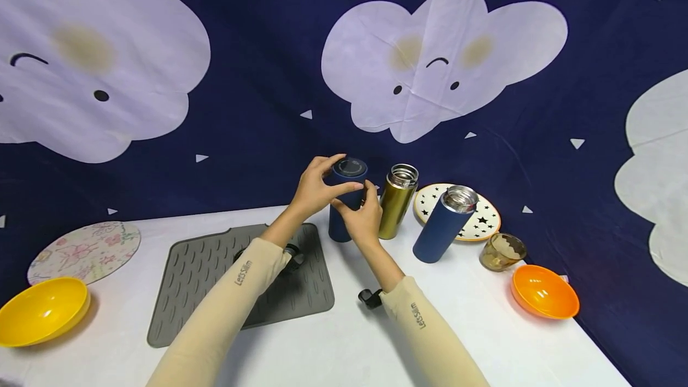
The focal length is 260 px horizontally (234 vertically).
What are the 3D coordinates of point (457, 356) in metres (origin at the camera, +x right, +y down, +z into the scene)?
(0.152, 0.243, 0.345)

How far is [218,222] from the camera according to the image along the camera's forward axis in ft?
2.016

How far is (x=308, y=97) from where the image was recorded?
45.7cm

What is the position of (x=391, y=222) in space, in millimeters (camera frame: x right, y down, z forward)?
(109, 74, 586)

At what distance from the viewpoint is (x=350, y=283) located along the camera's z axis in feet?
1.743

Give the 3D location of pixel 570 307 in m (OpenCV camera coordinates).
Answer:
(0.424, 0.237, 0.482)

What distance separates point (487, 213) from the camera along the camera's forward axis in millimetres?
688

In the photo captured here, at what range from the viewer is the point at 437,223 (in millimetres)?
501

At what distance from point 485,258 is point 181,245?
26.25 inches

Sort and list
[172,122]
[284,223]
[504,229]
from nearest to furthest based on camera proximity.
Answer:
[284,223] < [172,122] < [504,229]

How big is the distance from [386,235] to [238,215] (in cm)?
36.5

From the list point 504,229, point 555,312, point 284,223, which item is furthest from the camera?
point 504,229

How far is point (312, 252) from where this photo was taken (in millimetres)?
577

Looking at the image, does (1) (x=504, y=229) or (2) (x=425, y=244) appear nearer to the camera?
(2) (x=425, y=244)

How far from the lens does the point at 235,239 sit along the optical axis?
1.887 feet

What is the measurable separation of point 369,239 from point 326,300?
170mm

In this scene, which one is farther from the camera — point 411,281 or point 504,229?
point 504,229

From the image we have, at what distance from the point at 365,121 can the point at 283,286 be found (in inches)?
15.71

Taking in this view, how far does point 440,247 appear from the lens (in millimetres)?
541

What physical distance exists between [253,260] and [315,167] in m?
0.193

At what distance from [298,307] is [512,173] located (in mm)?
594

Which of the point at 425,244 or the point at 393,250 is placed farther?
the point at 393,250

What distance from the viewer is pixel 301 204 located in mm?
410
